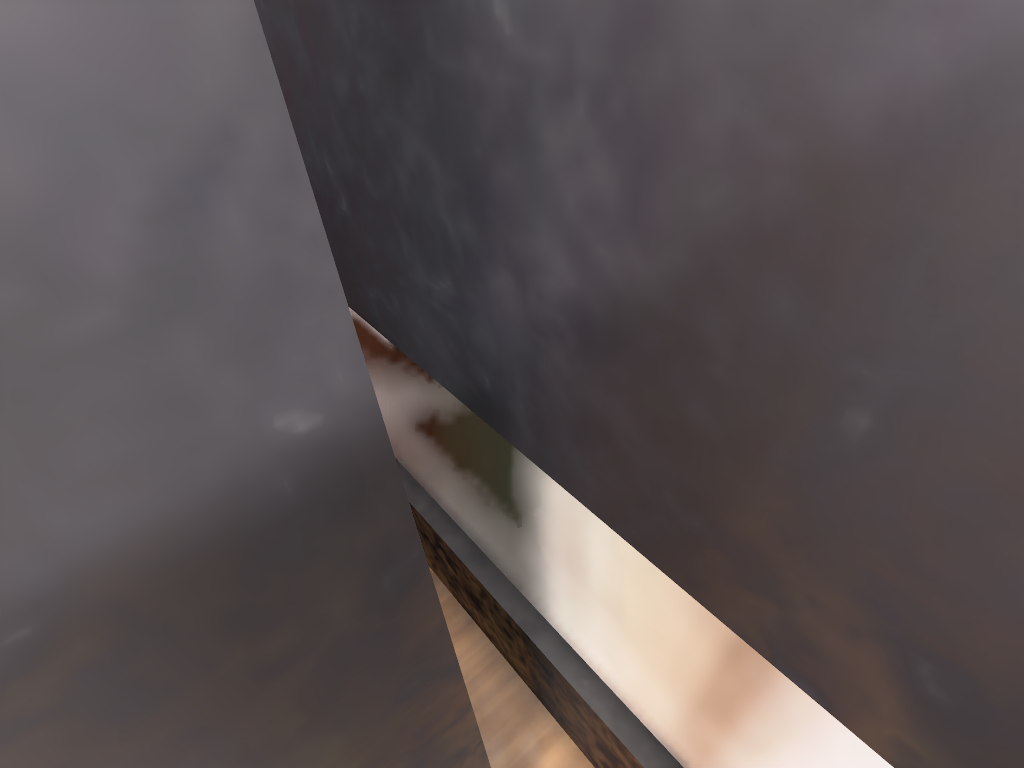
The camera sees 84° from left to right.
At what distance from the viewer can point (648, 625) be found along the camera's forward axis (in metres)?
0.484

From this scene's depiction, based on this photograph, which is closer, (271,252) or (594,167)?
(271,252)

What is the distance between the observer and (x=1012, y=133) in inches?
4.13

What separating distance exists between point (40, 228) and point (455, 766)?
13.42 inches

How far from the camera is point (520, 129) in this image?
209 millimetres

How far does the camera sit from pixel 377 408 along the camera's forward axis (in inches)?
6.10

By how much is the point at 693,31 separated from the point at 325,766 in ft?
0.932

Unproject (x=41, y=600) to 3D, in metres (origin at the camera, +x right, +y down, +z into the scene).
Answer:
(-0.099, 0.045, 0.120)

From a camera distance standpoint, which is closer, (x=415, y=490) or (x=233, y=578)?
(x=233, y=578)

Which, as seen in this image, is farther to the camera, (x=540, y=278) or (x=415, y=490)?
(x=415, y=490)

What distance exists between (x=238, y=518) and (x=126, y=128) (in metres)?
0.091

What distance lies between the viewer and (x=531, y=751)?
751mm

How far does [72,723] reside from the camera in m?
0.140

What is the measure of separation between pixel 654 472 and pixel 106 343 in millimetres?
201

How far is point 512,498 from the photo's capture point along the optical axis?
0.592m

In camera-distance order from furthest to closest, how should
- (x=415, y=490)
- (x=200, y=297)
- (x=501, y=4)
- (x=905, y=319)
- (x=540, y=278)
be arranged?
1. (x=415, y=490)
2. (x=540, y=278)
3. (x=501, y=4)
4. (x=905, y=319)
5. (x=200, y=297)

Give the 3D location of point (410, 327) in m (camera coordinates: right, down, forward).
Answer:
(-0.070, -0.039, 0.391)

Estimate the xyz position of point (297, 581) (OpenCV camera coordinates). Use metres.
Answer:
(-0.063, 0.058, 0.167)

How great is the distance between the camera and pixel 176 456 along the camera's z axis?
0.124 metres

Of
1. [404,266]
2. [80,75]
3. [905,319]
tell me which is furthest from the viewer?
[404,266]

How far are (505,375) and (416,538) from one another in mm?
134

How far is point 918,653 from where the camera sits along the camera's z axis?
0.180 meters

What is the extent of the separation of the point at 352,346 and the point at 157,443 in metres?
0.046
